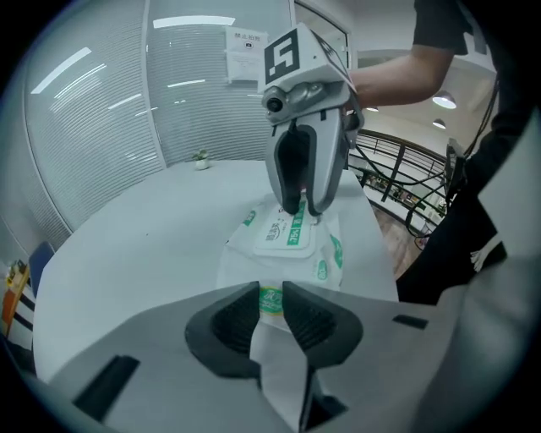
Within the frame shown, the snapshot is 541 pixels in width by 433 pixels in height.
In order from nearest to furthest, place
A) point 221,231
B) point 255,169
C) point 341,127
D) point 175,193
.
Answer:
point 341,127
point 221,231
point 175,193
point 255,169

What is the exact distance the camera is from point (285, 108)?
10.8 cm

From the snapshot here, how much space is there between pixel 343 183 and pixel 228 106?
0.939 m

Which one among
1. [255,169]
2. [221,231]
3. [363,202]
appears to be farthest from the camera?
[255,169]

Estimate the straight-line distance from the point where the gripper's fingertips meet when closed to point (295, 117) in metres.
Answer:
0.161

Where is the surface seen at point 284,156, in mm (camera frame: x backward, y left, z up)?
(-145, -17, 75)

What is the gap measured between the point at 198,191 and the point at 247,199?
16.7 cm

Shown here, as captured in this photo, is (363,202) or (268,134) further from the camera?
(268,134)

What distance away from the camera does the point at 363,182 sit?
0.859m

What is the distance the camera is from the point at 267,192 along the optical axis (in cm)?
30.6

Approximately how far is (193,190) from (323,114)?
37.3cm

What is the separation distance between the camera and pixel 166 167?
2.339ft

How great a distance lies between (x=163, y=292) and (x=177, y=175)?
0.551 m

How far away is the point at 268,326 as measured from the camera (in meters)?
0.097

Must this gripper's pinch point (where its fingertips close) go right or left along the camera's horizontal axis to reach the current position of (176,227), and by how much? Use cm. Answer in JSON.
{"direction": "left", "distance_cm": 19.4}

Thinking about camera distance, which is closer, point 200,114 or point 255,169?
point 255,169

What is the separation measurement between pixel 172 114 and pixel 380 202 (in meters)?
2.069

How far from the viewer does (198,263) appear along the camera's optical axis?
15.9 centimetres

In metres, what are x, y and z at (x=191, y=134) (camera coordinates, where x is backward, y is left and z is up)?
(-0.698, 0.539, 0.571)

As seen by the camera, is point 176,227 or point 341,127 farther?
point 176,227

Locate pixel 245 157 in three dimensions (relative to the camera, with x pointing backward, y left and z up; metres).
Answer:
(-1.002, 0.209, 0.502)

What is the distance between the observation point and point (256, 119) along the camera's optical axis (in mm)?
868

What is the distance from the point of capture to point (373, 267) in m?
0.135

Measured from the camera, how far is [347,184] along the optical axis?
0.329 meters

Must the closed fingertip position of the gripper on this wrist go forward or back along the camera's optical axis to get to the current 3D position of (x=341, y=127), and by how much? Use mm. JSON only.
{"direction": "back", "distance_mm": 27}

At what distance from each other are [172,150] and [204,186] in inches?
26.67

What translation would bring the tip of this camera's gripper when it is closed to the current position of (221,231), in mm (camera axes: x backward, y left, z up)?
(-96, 90, 30)
